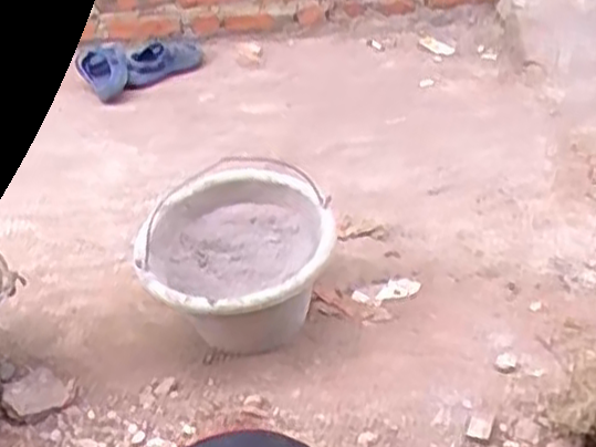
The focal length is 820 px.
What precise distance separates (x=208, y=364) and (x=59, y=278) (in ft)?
0.983

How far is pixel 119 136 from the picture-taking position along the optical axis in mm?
1518

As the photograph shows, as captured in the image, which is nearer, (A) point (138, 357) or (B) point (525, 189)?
(A) point (138, 357)

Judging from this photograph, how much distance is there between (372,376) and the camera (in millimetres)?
1083

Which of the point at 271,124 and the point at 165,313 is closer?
the point at 165,313

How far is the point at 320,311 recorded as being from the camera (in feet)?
3.867

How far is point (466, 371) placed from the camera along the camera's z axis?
106.6 cm

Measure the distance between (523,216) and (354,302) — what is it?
31.2 centimetres

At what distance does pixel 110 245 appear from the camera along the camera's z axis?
1294 mm

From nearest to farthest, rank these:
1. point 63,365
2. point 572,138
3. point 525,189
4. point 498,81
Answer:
1. point 63,365
2. point 525,189
3. point 572,138
4. point 498,81

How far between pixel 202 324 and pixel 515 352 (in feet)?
1.412

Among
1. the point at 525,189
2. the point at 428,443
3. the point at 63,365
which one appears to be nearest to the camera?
the point at 428,443

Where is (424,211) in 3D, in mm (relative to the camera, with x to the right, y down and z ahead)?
(207, -19, 1344)

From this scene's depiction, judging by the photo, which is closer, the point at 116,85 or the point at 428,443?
the point at 428,443

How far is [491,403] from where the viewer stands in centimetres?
102.4

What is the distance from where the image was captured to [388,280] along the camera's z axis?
121.2 cm

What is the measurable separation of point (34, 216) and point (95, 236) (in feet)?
0.409

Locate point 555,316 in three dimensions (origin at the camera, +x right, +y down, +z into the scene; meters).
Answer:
(0.361, 0.131, 1.143)

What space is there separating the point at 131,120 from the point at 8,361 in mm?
585

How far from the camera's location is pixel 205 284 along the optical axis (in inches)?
44.06

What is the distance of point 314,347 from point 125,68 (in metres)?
0.779

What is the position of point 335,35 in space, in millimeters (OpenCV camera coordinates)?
(81, -404, 1765)

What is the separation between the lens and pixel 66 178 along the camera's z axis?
4.730 ft
